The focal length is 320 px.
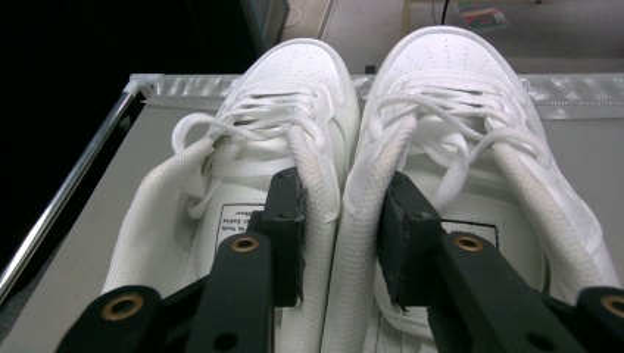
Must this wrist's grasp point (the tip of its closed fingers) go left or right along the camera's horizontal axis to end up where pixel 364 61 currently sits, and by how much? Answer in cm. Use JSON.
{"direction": "right", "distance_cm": 25.3}

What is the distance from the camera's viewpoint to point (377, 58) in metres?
1.574

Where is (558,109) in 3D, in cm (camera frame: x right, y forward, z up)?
(18.3, 23.5, 4.9)

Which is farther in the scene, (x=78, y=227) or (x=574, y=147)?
(x=78, y=227)

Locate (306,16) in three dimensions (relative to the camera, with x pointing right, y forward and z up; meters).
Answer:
(-0.026, 1.869, 0.934)

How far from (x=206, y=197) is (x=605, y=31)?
5.577 feet

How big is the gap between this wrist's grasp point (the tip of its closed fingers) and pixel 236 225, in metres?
0.056

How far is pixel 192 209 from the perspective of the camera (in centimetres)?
15.8

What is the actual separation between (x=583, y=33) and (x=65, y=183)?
170.2 cm

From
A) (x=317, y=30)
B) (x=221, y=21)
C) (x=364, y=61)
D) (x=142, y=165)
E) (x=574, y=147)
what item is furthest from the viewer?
(x=317, y=30)

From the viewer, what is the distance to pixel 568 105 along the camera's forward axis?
0.236 m

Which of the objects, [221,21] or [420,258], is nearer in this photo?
[420,258]

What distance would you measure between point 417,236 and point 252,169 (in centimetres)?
9.9

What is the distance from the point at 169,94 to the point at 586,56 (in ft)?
4.905

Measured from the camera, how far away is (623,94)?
0.766 feet

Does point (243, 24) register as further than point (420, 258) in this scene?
Yes

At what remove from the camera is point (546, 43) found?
1243 millimetres

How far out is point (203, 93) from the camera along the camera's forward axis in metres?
0.311

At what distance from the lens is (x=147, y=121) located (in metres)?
0.300

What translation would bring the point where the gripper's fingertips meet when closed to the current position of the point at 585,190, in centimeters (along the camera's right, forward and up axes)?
(16.9, 9.4, -0.3)

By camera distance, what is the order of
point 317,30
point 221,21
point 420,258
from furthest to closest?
point 317,30 > point 221,21 > point 420,258

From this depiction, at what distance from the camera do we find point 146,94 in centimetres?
33.4

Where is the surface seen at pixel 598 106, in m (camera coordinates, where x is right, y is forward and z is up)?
(0.209, 0.232, 0.051)

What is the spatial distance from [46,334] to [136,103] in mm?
220

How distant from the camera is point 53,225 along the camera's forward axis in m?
0.257

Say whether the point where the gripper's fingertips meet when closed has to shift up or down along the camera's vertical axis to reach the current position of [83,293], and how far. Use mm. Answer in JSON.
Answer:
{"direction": "down", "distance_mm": 72}

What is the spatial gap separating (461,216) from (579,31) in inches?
63.87
